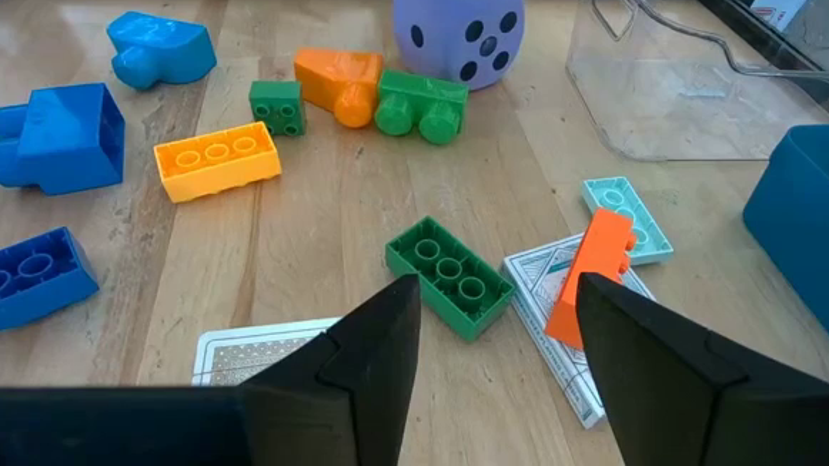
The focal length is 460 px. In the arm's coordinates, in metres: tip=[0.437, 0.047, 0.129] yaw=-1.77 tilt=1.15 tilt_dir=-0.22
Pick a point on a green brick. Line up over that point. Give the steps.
Green brick: at (450, 280)
Spot straight below the gripper: (461, 461)
Error right in the picture ≈ -0.007 m
Error up in the picture ≈ 0.076 m
Picture right, in the arm's axes = (cos(yaw), sin(yaw)) = (cos(-1.77), sin(-1.77)) = (-0.198, -0.980)
Picture up, in the arm's axes = (-sin(yaw), cos(yaw)) = (0.980, -0.198)
Move = error right * picture right + error up * picture up = -0.007 * (-0.198, -0.980) + 0.076 * (0.980, -0.198) = (0.076, -0.008) m
Goal = tip + move = (0.437, 0.047) + (0.076, -0.008) = (0.513, 0.039) m
Distance to move = sqrt(0.076^2 + (-0.008)^2) = 0.076 m
Lined up before the move (within 0.02 m)? 0.076 >= 0.02, so no
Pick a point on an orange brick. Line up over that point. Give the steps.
Orange brick: at (598, 241)
Spot straight below the gripper: (461, 461)
Error right in the picture ≈ 0.063 m
Error up in the picture ≈ 0.083 m
Picture right, in the arm's axes = (cos(yaw), sin(yaw)) = (cos(-1.77), sin(-1.77)) = (-0.198, -0.980)
Picture up, in the arm's axes = (-sin(yaw), cos(yaw)) = (0.980, -0.198)
Move = error right * picture right + error up * picture up = 0.063 * (-0.198, -0.980) + 0.083 * (0.980, -0.198) = (0.069, -0.078) m
Goal = tip + move = (0.437, 0.047) + (0.069, -0.078) = (0.506, -0.031) m
Distance to move = sqrt(0.069^2 + (-0.078)^2) = 0.104 m
Lined up before the move (within 0.02 m)? 0.104 >= 0.02, so no
